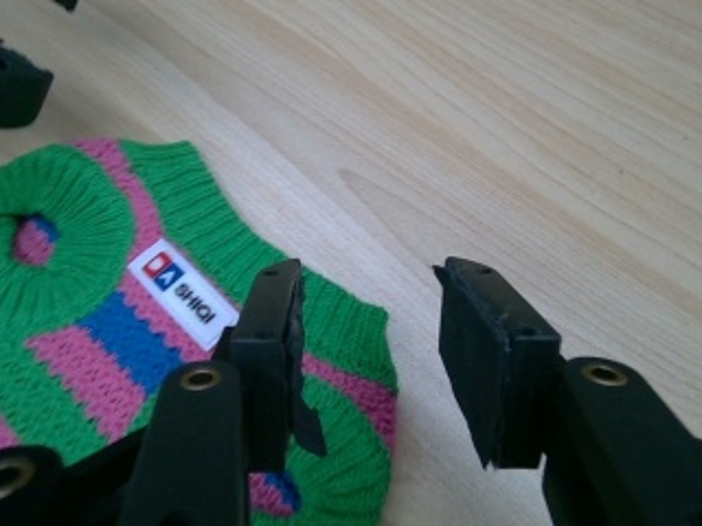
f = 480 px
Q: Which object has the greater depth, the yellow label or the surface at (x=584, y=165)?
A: no yellow label in view
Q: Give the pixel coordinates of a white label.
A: (x=183, y=288)
